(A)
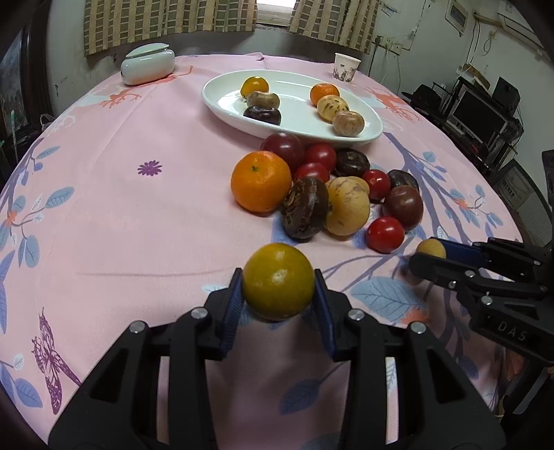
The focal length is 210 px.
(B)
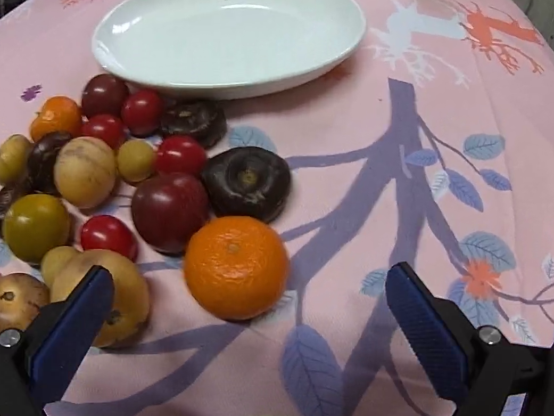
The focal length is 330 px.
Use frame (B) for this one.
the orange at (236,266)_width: 45 mm
